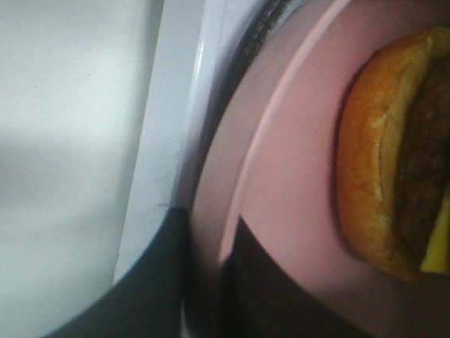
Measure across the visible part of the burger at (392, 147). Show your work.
Physical size ≈ 8.6 cm
Edges: (392, 43), (392, 275)
Size in the image = 275 − 43 = 232 px
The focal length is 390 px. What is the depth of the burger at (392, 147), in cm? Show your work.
Distance from the camera = focal length × physical size / size in the image = 390 × 8.6 / 232 = 14.5 cm
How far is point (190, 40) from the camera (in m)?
0.130
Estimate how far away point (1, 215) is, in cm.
14.1
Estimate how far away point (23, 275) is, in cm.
14.8
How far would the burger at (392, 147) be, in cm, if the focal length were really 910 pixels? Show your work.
Distance from the camera = focal length × physical size / size in the image = 910 × 8.6 / 232 = 33.7 cm
